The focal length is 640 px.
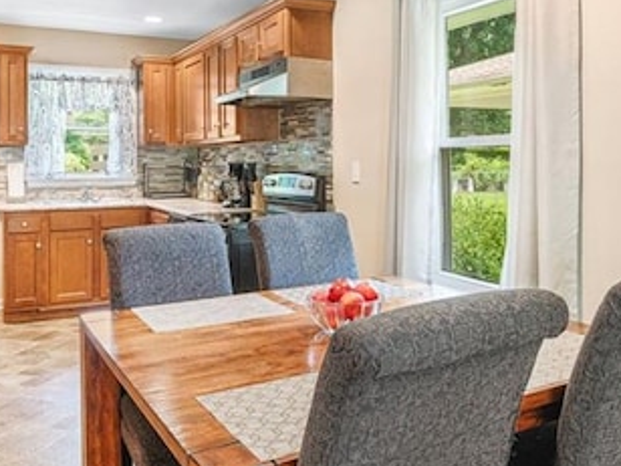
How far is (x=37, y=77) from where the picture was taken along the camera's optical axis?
5.41 meters

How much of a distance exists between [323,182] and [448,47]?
124 centimetres

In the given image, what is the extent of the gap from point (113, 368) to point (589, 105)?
5.95 ft

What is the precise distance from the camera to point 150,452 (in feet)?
5.70

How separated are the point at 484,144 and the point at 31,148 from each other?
4.12m

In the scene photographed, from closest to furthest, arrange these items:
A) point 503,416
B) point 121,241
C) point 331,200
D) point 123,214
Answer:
point 503,416
point 121,241
point 331,200
point 123,214

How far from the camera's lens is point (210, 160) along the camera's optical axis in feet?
19.3

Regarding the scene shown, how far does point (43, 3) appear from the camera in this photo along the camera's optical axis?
4.56 m

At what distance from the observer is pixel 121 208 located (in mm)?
5157

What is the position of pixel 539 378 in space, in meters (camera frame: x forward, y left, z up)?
(1.54, -0.53, -0.33)

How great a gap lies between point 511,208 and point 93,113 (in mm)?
4328

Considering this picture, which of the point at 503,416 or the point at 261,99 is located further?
the point at 261,99

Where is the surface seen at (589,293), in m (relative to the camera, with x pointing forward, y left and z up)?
(2.37, -1.01, -0.21)

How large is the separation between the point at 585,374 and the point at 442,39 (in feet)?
7.03

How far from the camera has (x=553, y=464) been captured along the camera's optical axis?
1.52 m

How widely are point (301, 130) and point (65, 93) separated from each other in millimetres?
2480

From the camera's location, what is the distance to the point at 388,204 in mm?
3297

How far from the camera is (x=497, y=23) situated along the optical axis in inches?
113

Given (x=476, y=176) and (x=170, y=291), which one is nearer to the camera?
(x=170, y=291)

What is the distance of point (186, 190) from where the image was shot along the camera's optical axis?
20.3ft

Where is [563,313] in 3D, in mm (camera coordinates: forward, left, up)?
(1111, -429, -134)

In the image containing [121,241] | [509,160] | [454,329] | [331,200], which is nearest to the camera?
[454,329]

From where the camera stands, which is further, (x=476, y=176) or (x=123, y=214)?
(x=123, y=214)
